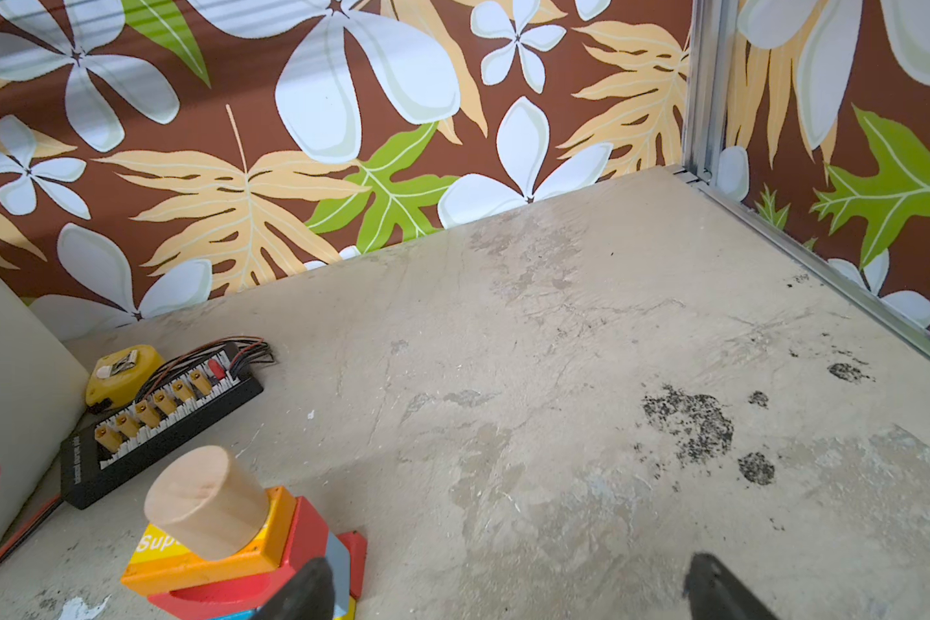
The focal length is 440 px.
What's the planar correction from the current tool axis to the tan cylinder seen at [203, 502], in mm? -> Left by 103 millimeters; down by 30 millimeters.
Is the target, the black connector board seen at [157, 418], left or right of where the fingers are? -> Left.
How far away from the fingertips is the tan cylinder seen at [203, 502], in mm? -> 118 millimeters.
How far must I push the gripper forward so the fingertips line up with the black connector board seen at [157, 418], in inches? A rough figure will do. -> 9 inches.
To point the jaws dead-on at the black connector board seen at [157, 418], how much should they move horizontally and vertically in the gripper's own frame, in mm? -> Left by 277 millimeters; down by 128 millimeters.
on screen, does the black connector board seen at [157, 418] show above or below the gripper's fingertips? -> Above.
